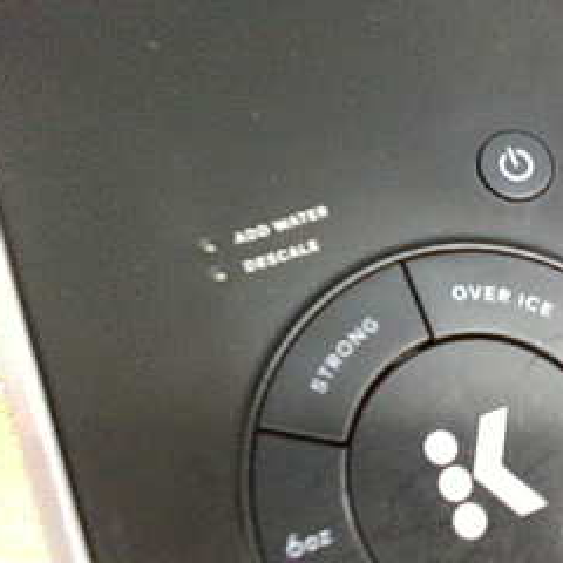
In reality, the power button is twelve millimetres wide.
